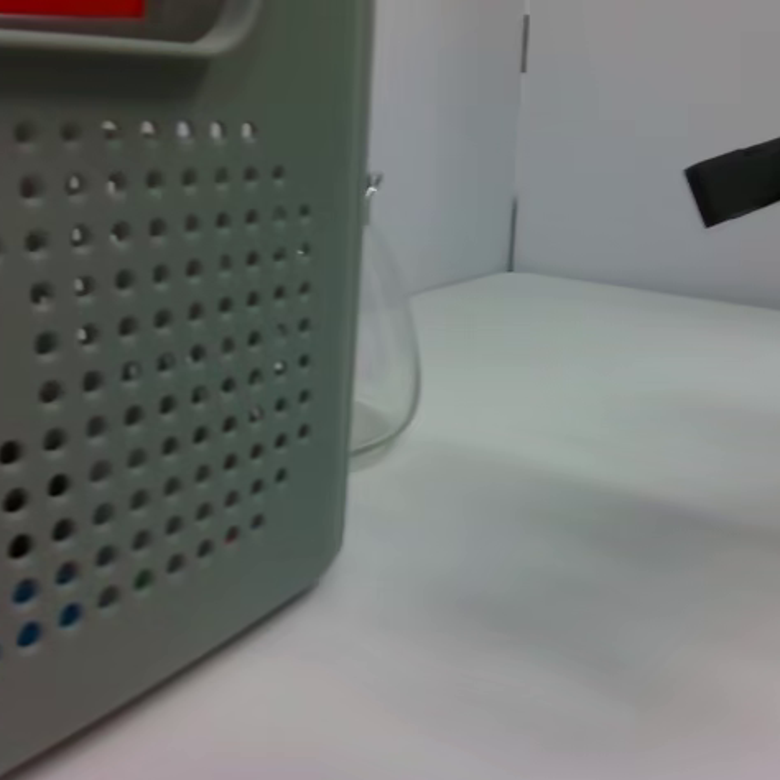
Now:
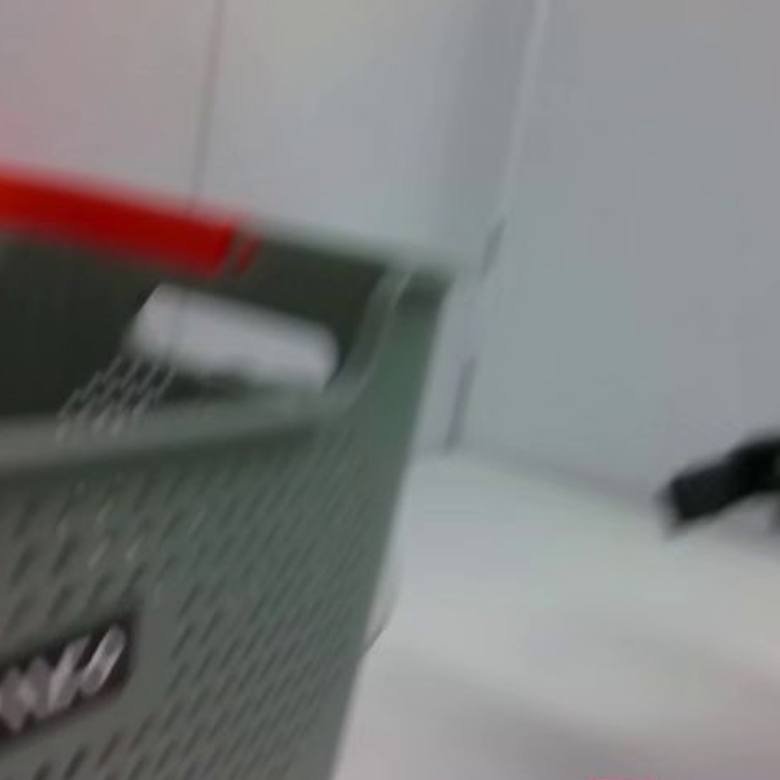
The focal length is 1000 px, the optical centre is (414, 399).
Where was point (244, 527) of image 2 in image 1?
[102, 215]
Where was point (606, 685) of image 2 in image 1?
[666, 465]
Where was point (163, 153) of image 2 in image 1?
out of view
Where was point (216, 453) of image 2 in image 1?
[24, 97]
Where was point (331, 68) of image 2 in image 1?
out of view
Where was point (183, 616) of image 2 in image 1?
[28, 323]
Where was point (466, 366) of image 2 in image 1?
[515, 178]
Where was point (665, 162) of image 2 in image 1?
out of view
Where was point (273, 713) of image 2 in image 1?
[211, 469]
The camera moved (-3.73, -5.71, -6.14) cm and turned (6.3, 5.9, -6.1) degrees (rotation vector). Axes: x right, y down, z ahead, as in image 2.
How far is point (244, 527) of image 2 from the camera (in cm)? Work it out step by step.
Same point in image 1: (102, 215)
Lens distortion: small
With the camera's turn undone = (102, 215) rotated by (-6.3, -5.9, 6.1) degrees = (7, 284)
Parallax in y = 284 - 527 = -243 px
Pixels from centre = 284 - 399 = -115 px
Depth = (focal length * move down - pixels from centre * move ahead) / parallax = (1000 * (-5.71) - (-115) * (-6.14)) / (-243) = (-5710 - 706.1) / (-243) = -6416.1 / (-243) = 26.4 cm
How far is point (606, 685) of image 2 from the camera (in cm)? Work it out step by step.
Same point in image 1: (666, 465)
Lens distortion: small
With the camera's turn undone = (666, 465) rotated by (-6.3, -5.9, 6.1) degrees = (548, 595)
Parallax in y = 595 - 685 = -90 px
Pixels from centre = 595 - 399 = 196 px
Depth = (focal length * move down - pixels from centre * move ahead) / parallax = (1000 * (-5.71) - 196 * (-6.14)) / (-90) = (-5710 - (-1203.44)) / (-90) = -4506.56 / (-90) = 50.1 cm
